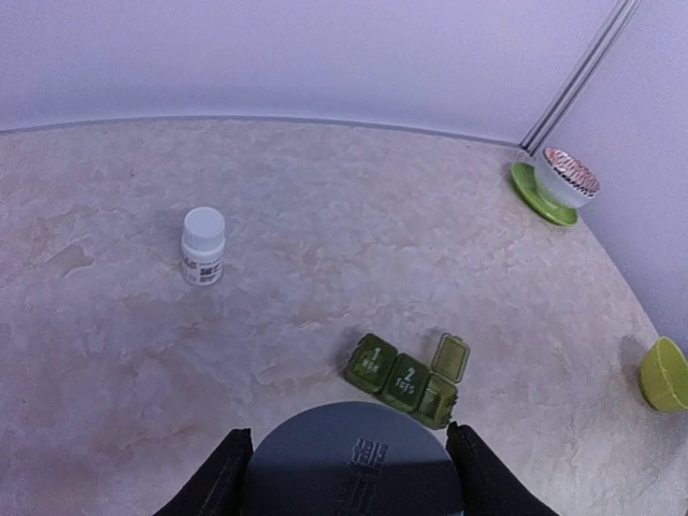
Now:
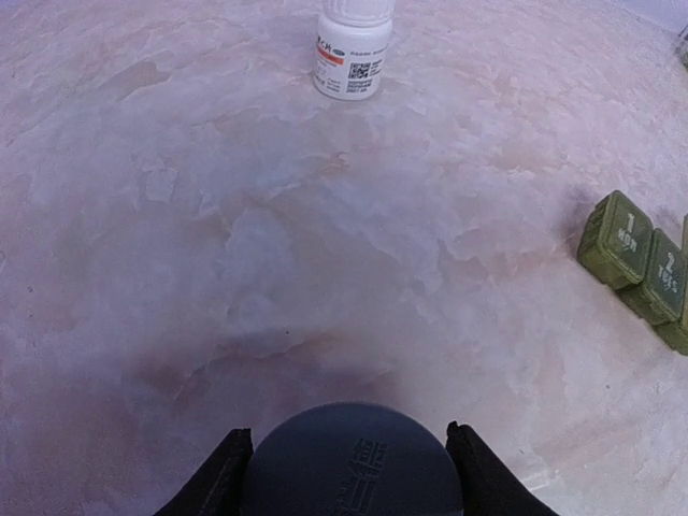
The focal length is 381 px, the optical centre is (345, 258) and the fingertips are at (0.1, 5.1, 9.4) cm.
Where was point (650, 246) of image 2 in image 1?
[391, 366]
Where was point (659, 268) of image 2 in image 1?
[397, 379]
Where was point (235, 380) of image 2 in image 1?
[147, 450]
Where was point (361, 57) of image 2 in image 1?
[206, 265]
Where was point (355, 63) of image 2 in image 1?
[203, 268]
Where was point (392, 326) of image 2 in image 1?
[225, 421]
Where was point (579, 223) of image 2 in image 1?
[350, 352]
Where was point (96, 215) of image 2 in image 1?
[60, 358]
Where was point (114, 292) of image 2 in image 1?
[77, 405]
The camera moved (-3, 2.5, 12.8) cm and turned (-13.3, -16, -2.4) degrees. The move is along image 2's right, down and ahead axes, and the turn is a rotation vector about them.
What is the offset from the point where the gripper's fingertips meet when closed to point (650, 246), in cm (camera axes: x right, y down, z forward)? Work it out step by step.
Same point in image 1: (391, 366)
Lens distortion: too large to triangulate
Depth ≈ 13.4 cm
Right of the camera ≈ 13.9 cm
Down from the camera ≈ -0.6 cm
Offset = (right, down, depth) − fingertips = (13.9, -0.6, 13.4) − (0.1, 5.1, 9.4) = (13.8, -5.7, 4.0) cm
Between the fingers? no
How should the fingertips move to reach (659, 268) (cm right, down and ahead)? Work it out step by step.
Same point in image 1: (397, 379)
Lens distortion: too large to triangulate
Depth ≈ 12.8 cm
Right of the camera ≈ 13.9 cm
Down from the camera ≈ 0.4 cm
Offset = (right, down, depth) − fingertips = (13.9, 0.4, 12.8) − (0.1, 5.1, 9.4) = (13.8, -4.7, 3.4) cm
Between the fingers? no
